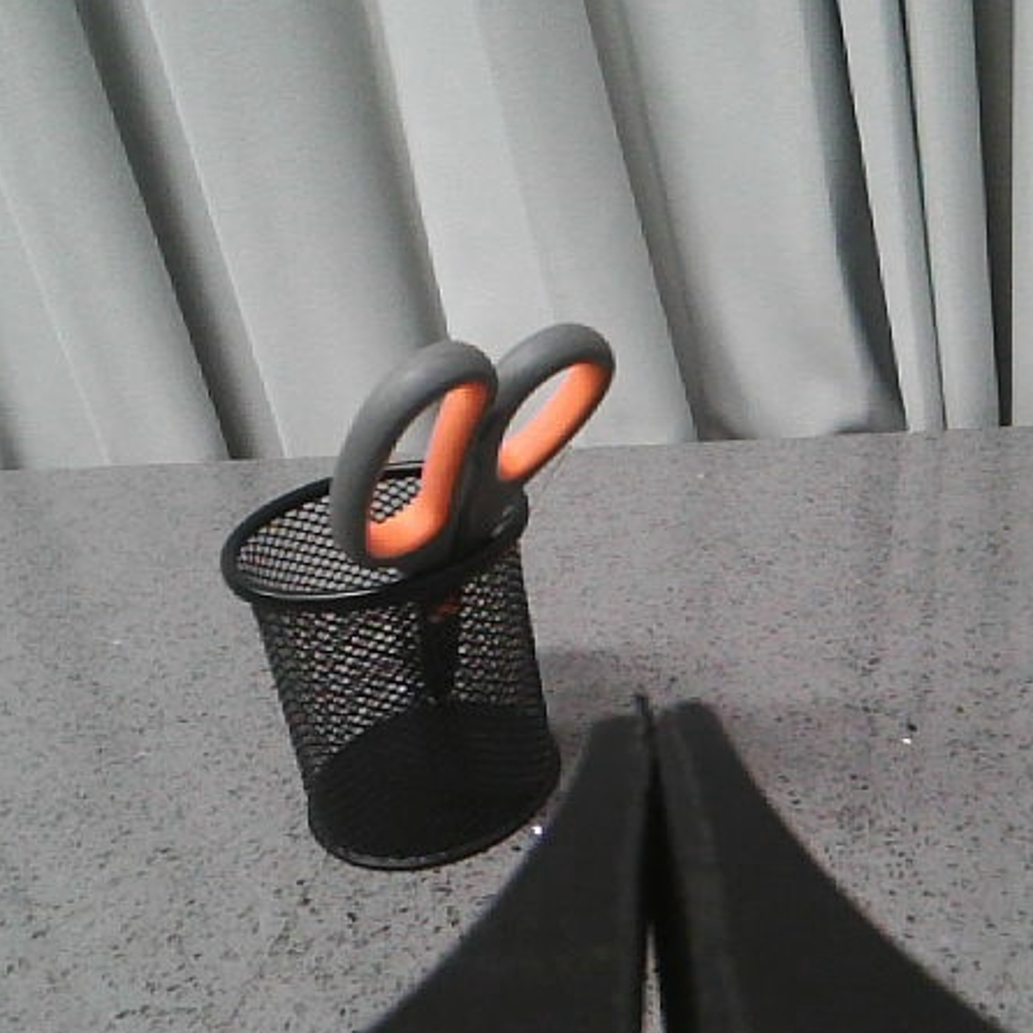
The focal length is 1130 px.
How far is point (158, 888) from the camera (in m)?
0.343
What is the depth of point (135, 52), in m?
0.604
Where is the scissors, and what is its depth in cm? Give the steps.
Position in the image: (475, 466)
Opposite edges: (365, 565), (527, 339)
Span in pixels = √((527 − 365)² + (565 − 339)²) = 278 px
Physical span ≈ 6.8 cm
Distance from the camera = focal length × physical span ÷ span in pixels = 1130 × 6.8 ÷ 278 = 27.6 cm
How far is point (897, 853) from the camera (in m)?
0.320
